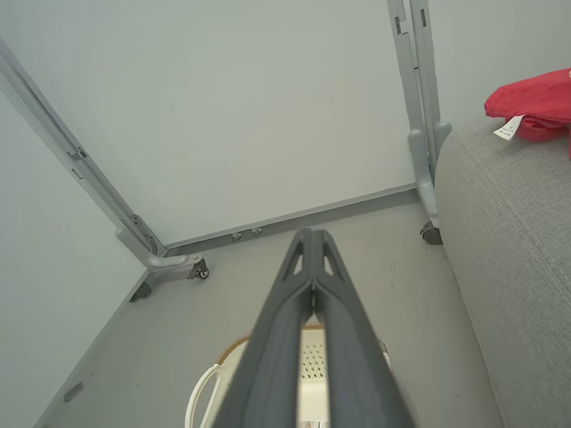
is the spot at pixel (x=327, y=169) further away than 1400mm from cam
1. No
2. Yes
1
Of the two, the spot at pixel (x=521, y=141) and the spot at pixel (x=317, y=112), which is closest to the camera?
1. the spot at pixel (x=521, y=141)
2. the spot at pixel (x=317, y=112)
1
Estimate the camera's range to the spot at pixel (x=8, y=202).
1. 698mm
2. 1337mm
1
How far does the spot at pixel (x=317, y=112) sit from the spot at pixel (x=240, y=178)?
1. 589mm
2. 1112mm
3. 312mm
3
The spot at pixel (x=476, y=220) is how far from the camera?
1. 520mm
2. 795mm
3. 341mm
3
